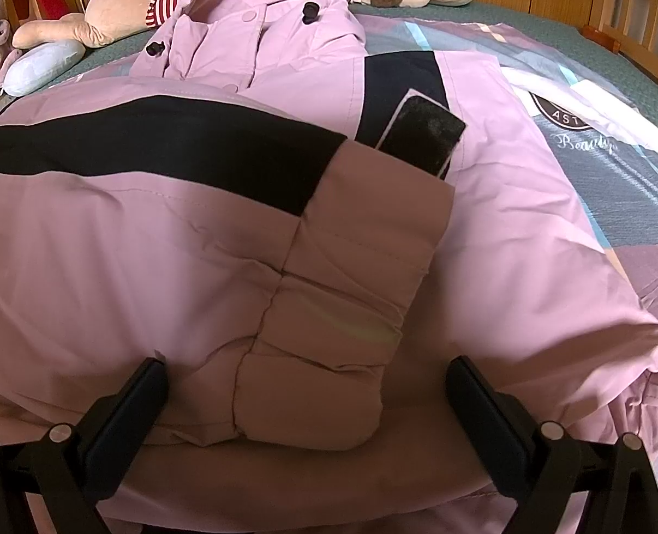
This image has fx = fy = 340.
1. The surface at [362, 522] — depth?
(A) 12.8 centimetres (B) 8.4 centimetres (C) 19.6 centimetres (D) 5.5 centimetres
(B)
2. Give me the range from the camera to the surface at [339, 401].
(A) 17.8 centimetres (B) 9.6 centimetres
(B)
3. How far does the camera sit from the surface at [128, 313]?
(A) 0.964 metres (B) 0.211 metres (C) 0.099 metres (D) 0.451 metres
(C)
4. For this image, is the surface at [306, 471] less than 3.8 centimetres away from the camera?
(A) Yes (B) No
(B)
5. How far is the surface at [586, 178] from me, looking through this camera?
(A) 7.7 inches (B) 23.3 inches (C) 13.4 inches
(A)
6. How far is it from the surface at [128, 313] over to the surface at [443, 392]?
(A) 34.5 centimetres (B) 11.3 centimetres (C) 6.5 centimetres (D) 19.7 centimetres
(B)
